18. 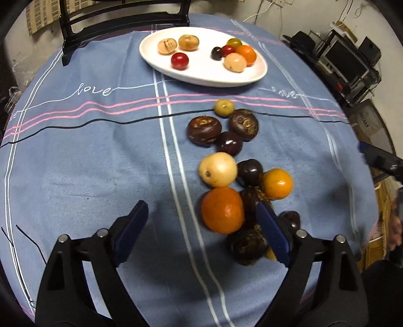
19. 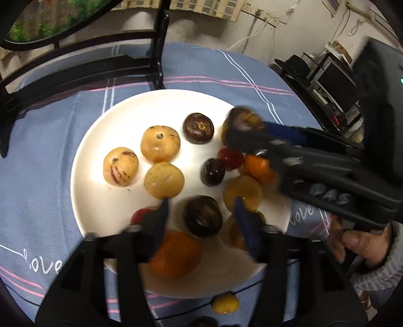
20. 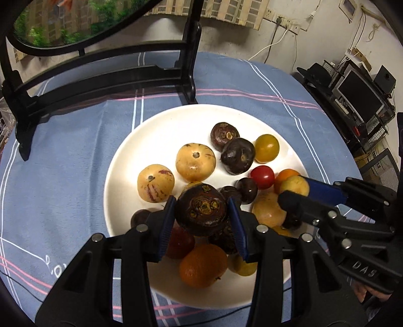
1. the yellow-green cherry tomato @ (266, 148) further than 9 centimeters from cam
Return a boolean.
True
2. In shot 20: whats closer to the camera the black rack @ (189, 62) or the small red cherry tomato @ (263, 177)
The small red cherry tomato.
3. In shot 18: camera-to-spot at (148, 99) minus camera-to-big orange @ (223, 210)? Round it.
About 8 centimeters.
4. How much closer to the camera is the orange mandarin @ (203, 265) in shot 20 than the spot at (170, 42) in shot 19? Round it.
59 centimeters.
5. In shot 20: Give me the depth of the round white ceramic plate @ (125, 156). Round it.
About 16 centimeters.
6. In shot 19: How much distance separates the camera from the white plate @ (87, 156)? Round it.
About 13 centimeters.
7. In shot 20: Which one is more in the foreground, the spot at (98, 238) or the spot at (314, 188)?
The spot at (98, 238).
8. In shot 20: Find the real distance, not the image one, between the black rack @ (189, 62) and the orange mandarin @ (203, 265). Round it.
About 26 centimeters.
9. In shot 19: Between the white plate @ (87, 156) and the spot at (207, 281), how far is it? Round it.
About 17 centimeters.
